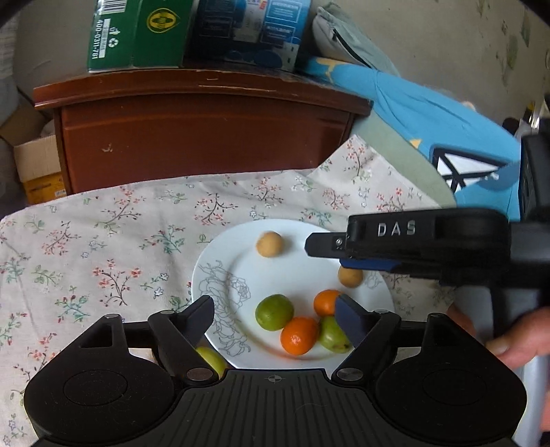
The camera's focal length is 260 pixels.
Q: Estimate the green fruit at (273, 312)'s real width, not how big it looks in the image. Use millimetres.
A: About 32 mm.
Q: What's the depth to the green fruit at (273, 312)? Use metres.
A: It's 0.199 m away.
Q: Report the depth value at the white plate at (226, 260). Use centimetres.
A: I'd estimate 25.5 cm.
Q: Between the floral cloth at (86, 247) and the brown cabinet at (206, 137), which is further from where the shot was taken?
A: It's the brown cabinet.
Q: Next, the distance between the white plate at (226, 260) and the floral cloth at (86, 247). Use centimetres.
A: About 16.4 cm, straight-line.
